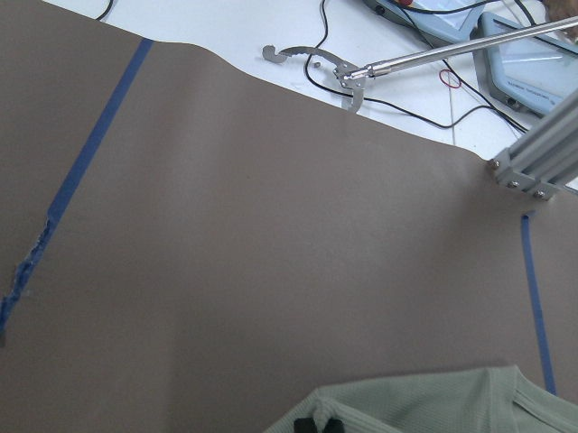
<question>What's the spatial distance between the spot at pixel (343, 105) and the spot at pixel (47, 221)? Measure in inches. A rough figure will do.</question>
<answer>16 in.</answer>
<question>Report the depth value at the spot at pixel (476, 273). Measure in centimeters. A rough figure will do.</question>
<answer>37 cm.</answer>
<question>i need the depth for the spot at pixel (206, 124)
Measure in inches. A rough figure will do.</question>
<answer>14 in.</answer>
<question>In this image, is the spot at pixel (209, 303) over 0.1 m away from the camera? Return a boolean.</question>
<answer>True</answer>
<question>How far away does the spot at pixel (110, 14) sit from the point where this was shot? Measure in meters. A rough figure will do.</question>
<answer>0.53 m.</answer>
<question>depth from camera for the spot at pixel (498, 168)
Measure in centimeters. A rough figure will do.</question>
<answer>43 cm.</answer>
